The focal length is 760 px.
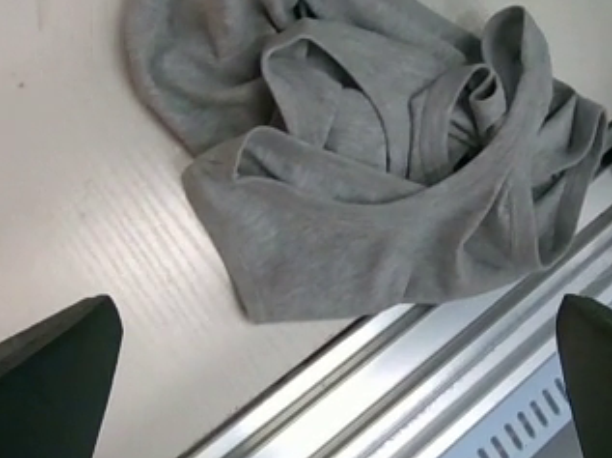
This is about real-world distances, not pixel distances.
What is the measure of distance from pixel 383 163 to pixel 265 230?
7.3 centimetres

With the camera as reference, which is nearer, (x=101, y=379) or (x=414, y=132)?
(x=101, y=379)

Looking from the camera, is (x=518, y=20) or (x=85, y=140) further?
(x=518, y=20)

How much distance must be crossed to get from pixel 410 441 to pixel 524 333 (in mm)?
98

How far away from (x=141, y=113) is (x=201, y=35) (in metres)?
0.05

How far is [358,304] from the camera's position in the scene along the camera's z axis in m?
0.42

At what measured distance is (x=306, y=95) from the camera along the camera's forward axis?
15.11 inches

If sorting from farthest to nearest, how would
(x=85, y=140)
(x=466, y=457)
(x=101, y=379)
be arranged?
(x=466, y=457), (x=85, y=140), (x=101, y=379)

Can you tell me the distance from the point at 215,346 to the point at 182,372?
21mm

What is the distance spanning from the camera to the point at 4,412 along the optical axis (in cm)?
10.4

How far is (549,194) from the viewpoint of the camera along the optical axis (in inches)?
18.26

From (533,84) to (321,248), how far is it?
0.15 m

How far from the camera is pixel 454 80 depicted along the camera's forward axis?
41.0 centimetres

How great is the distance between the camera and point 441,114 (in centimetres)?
40.8

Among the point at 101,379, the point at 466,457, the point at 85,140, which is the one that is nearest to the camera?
the point at 101,379

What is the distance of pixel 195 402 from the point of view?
39.7 cm

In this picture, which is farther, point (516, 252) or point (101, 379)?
point (516, 252)

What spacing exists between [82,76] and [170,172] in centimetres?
6.7

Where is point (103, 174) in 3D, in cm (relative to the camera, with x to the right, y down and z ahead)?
(-10.4, -2.8, 39.7)

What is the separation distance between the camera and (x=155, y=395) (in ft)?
1.28

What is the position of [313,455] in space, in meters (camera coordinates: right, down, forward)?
(0.005, 0.122, 0.410)

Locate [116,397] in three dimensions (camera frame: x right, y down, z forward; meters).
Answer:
(-0.095, 0.084, 0.386)

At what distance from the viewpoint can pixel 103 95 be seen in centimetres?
40.1
